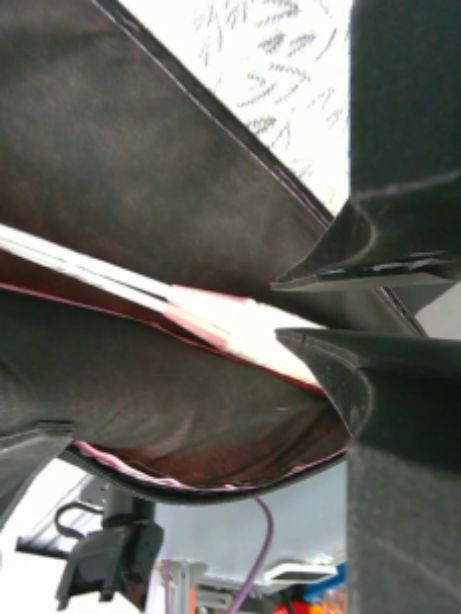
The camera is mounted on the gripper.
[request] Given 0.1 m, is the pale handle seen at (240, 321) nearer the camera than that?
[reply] No
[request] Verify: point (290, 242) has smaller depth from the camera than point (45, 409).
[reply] No
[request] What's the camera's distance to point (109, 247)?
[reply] Approx. 0.277 m
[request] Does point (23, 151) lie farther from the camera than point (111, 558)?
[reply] No
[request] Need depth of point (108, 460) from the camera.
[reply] Approx. 0.151 m
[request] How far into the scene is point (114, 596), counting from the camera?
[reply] Approx. 0.345 m
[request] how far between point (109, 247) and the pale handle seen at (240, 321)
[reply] Approx. 0.125 m
